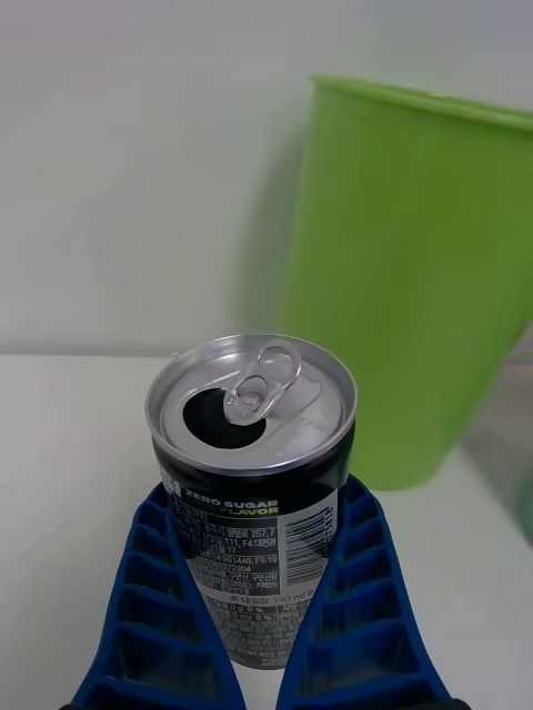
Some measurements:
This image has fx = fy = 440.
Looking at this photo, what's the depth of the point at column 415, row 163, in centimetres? 18.2
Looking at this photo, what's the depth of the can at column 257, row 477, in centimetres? 9.4
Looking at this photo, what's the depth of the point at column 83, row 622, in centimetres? 20.4
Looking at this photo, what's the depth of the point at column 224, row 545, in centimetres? 10.6
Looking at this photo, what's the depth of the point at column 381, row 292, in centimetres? 21.9
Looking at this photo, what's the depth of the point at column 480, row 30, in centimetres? 28.1
